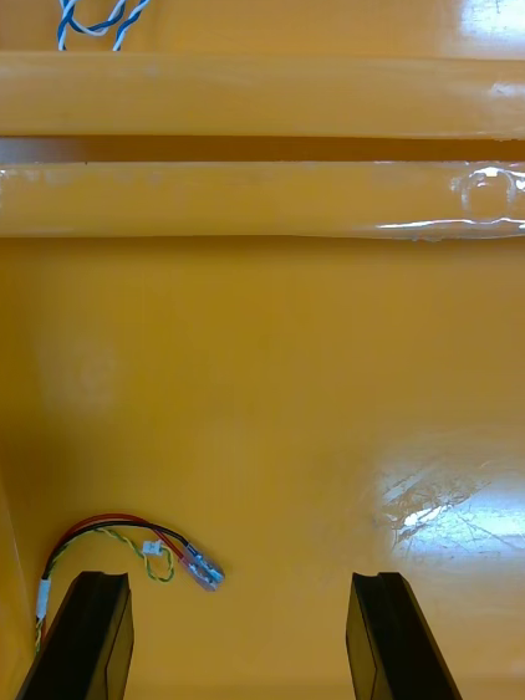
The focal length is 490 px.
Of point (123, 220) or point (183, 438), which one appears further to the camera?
point (183, 438)

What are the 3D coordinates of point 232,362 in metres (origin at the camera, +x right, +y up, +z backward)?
(-0.012, -0.005, -0.187)

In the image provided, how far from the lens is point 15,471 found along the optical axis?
0.648ft

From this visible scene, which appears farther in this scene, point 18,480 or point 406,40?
point 18,480

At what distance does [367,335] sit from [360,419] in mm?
36

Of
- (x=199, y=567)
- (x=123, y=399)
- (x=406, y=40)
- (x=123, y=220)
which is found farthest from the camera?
(x=199, y=567)

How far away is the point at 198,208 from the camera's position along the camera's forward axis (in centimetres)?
10.4

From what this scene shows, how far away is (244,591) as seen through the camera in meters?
0.225

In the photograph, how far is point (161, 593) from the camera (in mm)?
223

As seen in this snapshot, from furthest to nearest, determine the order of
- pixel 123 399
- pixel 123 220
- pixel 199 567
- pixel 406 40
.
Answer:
1. pixel 199 567
2. pixel 123 399
3. pixel 406 40
4. pixel 123 220

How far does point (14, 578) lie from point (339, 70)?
9.07 inches

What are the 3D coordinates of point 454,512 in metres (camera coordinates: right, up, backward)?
(0.084, -0.071, -0.217)

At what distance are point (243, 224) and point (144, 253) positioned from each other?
76mm

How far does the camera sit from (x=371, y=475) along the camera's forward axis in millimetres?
208

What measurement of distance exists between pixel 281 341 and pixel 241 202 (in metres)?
0.087

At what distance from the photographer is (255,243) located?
172mm

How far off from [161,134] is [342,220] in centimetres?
4.2

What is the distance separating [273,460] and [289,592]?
7.2 centimetres

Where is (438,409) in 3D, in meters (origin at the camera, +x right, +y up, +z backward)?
(0.070, -0.024, -0.199)

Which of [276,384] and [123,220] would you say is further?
[276,384]

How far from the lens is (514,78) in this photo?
100mm

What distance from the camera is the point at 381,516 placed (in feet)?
0.707

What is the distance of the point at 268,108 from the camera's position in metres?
0.098
